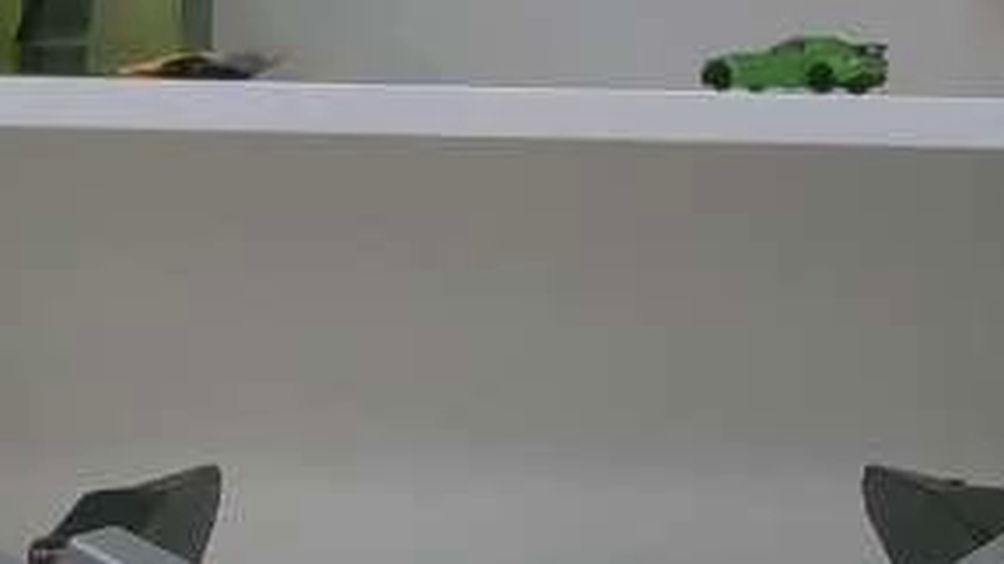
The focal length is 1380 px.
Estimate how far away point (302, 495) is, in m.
0.76
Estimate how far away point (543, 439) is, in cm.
75.4
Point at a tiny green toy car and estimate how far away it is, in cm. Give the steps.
Position in the image: (806, 61)
Endpoints: (708, 64), (886, 64)
Apparent size = 886 - 708 = 178 px
Actual size ~ 7.7 cm
Depth = focal length * actual size / apparent size = 1380 * 7.7 / 178 = 59.7 cm
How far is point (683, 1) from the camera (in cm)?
73.7
